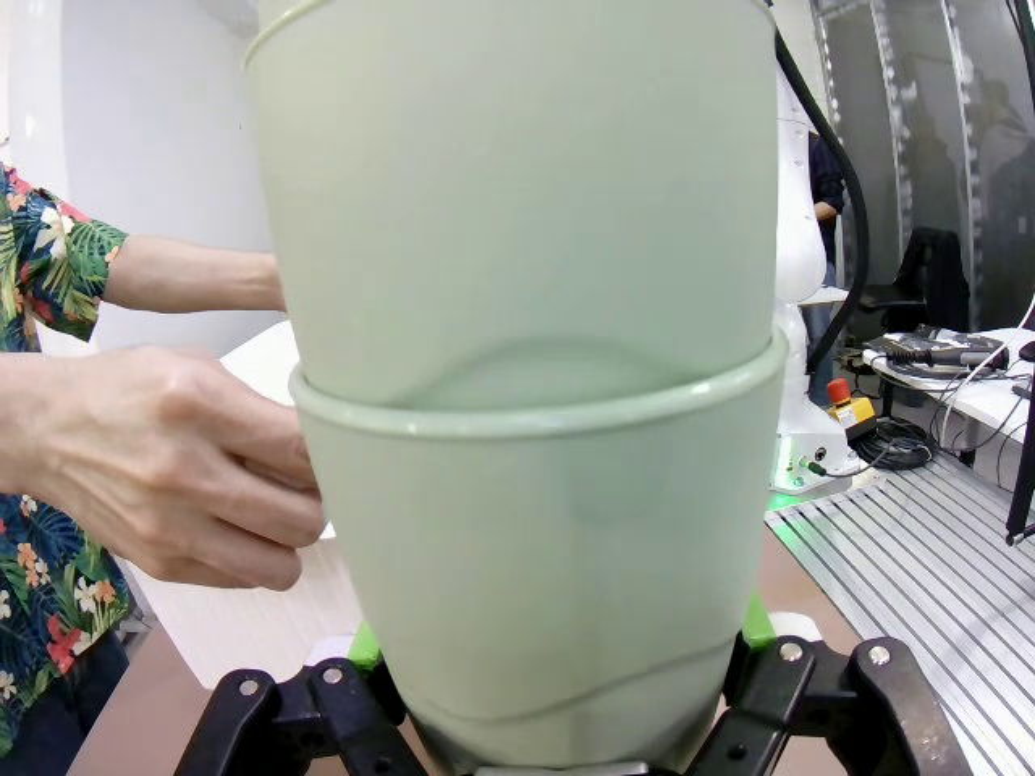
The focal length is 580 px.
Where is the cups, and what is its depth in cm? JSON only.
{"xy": [518, 400], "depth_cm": 6.5}
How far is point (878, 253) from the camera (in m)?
3.342
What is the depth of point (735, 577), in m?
0.087
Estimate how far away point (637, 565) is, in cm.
7.4
